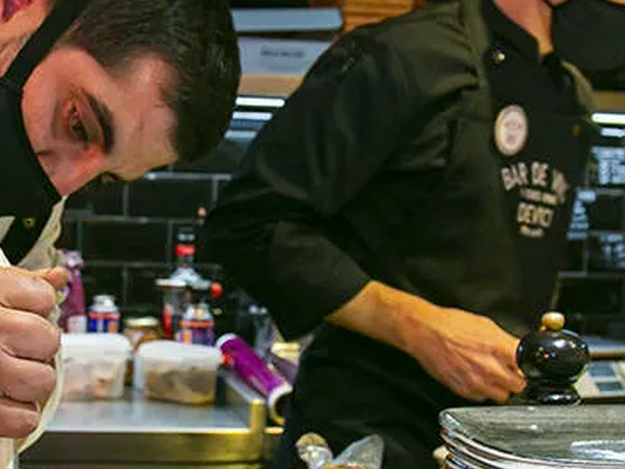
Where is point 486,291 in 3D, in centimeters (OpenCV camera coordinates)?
(31, 10, 219)

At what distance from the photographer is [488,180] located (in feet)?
7.24

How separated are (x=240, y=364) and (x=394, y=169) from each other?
34.5 inches

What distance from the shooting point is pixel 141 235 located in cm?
316

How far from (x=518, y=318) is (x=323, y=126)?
531mm

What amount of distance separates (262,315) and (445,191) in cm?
106

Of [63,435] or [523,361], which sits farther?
[63,435]

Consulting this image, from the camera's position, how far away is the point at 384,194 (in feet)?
7.21

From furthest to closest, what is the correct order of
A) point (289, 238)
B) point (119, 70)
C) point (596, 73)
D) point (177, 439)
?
point (596, 73) → point (177, 439) → point (289, 238) → point (119, 70)

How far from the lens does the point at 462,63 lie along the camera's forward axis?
87.3 inches

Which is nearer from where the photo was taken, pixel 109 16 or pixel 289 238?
pixel 109 16

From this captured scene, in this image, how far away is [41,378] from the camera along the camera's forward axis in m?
0.94

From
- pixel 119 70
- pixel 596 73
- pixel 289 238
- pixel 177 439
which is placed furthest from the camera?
pixel 596 73

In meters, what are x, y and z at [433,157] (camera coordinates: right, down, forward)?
(0.21, -0.14, 2.16)

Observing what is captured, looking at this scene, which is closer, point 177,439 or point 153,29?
point 153,29

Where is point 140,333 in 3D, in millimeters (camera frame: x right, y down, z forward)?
(-440, 254, 2986)

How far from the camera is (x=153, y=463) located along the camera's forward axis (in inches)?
96.8

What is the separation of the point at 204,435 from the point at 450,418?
133 cm

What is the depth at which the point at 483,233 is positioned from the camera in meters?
2.20

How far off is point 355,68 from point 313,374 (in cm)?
56

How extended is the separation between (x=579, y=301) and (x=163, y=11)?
2.44m

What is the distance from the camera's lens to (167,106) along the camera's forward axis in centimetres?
133

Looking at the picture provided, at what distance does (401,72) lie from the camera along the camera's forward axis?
84.3 inches
